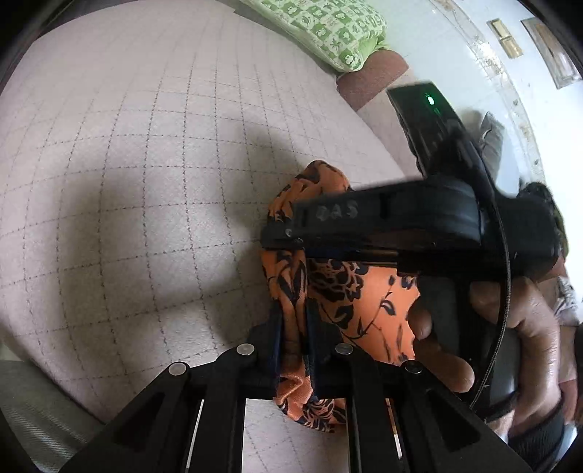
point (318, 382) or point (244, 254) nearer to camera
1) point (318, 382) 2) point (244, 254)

1

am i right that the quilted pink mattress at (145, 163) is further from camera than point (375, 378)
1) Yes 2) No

1

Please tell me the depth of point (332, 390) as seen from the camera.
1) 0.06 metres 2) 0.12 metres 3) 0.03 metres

1

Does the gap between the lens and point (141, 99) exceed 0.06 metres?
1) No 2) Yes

2

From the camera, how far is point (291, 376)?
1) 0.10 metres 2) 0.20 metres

1

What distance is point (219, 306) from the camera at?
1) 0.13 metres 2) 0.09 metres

1

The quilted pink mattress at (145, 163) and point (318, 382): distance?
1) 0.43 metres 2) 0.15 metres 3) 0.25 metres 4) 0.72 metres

2

